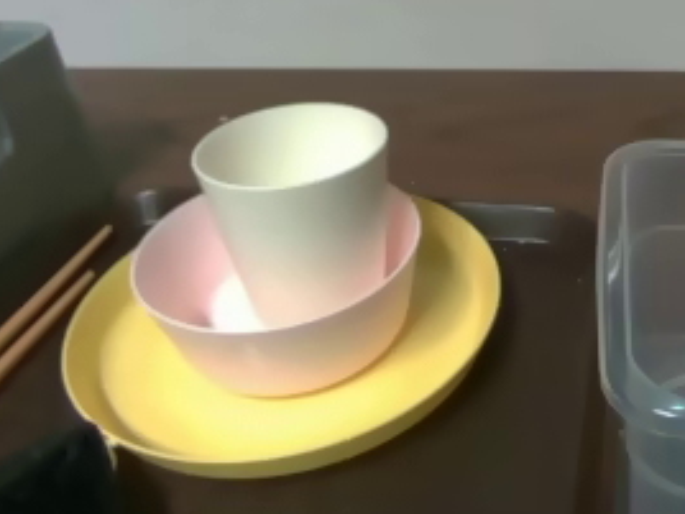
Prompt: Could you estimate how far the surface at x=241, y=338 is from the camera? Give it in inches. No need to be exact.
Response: 12 in.

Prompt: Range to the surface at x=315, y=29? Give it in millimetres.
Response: 631 mm.

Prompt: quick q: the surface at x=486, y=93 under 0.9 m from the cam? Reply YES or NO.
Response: YES.

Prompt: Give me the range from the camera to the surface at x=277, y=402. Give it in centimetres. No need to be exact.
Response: 34 cm.

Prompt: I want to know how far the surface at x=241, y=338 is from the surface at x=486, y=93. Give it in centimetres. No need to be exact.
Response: 32 cm.

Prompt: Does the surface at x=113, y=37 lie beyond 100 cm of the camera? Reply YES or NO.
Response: NO.

